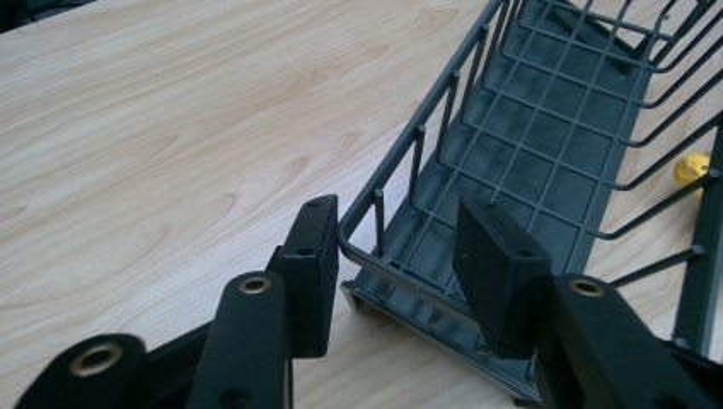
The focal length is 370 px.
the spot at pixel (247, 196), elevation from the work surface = 0.0 centimetres
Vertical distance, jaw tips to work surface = 9.3 centimetres
